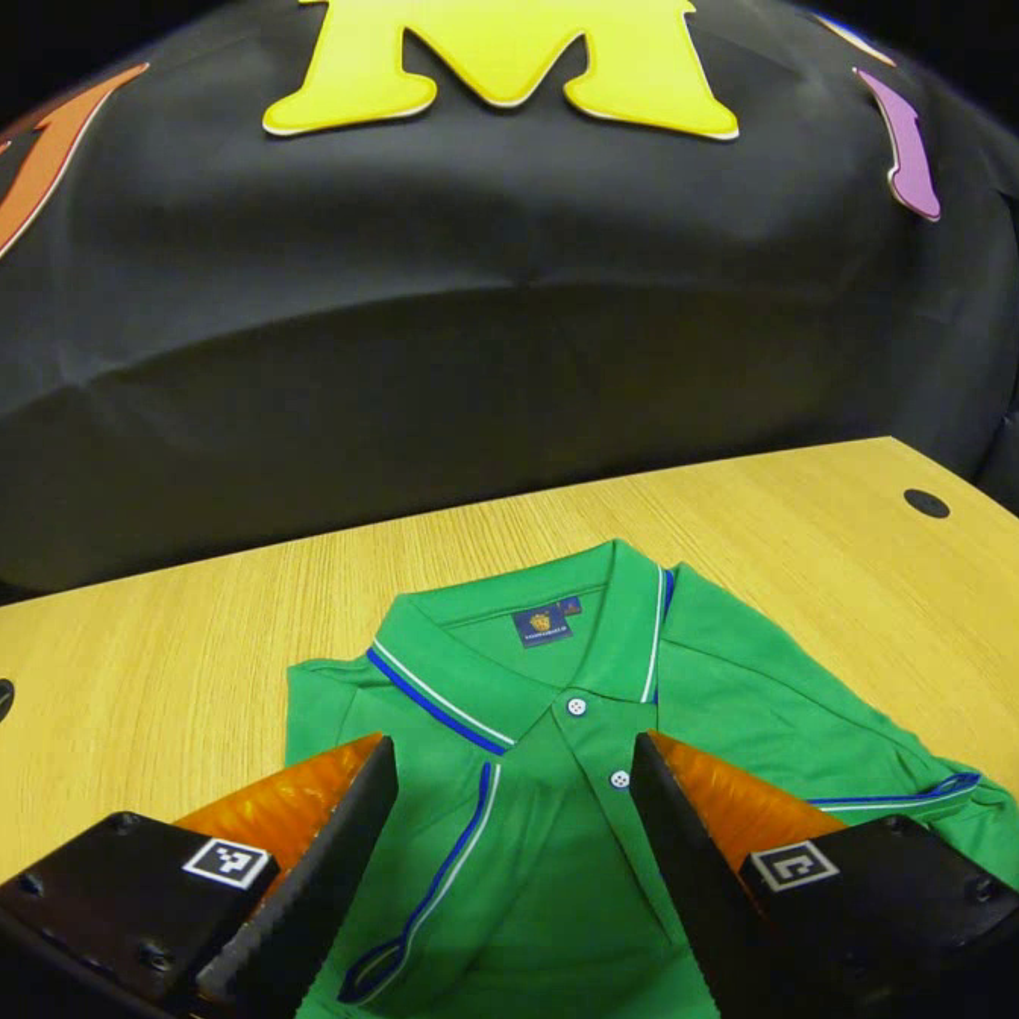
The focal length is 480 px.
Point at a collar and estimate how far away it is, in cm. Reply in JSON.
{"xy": [484, 699], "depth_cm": 22.4}
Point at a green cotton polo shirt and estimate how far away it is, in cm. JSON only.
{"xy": [517, 786], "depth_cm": 18.8}
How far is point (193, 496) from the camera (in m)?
0.29
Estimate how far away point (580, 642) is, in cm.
25.3
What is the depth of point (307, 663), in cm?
24.4
